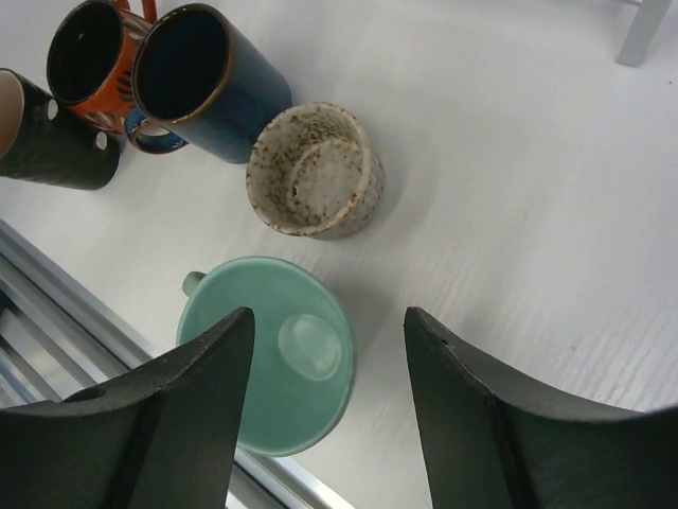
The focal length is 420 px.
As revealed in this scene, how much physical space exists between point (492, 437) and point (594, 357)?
0.504 ft

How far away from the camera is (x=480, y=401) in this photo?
0.074 metres

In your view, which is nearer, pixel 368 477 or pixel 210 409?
pixel 210 409

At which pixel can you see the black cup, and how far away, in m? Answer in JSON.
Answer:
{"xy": [48, 139], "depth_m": 0.267}

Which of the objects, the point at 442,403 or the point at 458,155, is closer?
the point at 442,403

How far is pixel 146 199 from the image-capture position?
31.1 centimetres

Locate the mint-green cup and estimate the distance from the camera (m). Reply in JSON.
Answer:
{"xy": [291, 393], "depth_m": 0.213}

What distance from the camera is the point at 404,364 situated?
0.730 ft

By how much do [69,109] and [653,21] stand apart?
328 mm

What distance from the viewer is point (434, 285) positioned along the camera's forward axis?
0.222 m

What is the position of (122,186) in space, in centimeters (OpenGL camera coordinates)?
(-17.0, 5.6, -32.3)

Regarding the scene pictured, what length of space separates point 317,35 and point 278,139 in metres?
0.090

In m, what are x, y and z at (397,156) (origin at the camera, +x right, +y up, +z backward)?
(0.034, 0.058, -0.239)

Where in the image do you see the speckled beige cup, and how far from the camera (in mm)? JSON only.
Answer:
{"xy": [315, 171], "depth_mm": 251}

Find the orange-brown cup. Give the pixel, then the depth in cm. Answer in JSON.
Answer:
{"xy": [90, 54], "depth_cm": 29.6}

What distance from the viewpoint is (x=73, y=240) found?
0.337 m

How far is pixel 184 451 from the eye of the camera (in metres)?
0.080

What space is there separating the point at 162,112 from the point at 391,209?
0.135 meters

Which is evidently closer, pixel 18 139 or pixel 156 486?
pixel 156 486

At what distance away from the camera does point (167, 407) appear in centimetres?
7.2

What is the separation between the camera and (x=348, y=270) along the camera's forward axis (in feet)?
0.793
